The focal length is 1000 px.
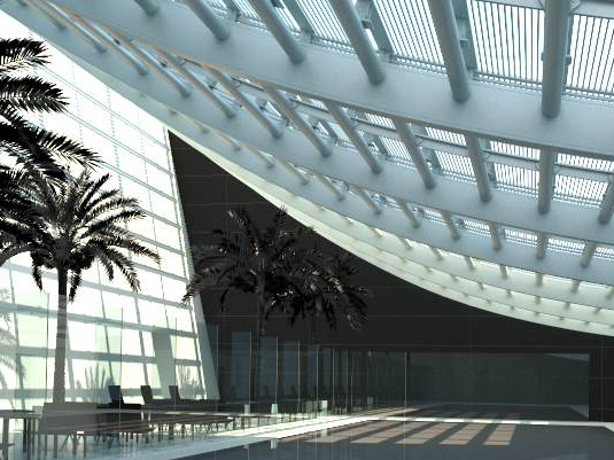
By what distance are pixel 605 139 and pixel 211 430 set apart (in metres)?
14.0

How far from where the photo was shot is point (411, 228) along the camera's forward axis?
2341 centimetres

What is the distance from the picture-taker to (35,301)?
47.9ft

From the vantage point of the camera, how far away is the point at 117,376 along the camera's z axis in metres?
17.4

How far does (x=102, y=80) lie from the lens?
84.3 ft

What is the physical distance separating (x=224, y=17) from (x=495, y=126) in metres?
3.41

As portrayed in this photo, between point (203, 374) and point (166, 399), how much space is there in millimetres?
2382

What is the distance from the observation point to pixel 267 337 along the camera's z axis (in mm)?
27675

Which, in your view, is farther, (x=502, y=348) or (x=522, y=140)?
(x=502, y=348)

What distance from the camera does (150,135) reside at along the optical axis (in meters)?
42.9

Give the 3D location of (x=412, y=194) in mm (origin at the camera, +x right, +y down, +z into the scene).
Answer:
(1785, -577, 17337)

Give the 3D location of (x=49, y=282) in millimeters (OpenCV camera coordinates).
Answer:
(-7722, 1584, 29739)

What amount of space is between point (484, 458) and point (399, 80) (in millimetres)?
10041

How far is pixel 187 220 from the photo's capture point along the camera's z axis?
44651 millimetres

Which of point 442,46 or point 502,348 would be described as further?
point 502,348

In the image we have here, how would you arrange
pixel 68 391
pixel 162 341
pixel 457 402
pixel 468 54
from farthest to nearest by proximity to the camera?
1. pixel 457 402
2. pixel 162 341
3. pixel 68 391
4. pixel 468 54

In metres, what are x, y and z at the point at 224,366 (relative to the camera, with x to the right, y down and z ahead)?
(-1.98, 3.26, 23.65)

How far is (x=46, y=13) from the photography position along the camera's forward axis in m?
18.5

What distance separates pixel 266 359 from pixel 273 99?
46.8 ft

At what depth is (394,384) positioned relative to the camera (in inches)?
1585

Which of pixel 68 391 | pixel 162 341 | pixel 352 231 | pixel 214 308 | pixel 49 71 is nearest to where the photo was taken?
pixel 68 391

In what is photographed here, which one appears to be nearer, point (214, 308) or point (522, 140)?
point (522, 140)

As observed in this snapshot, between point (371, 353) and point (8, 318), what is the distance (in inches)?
1101
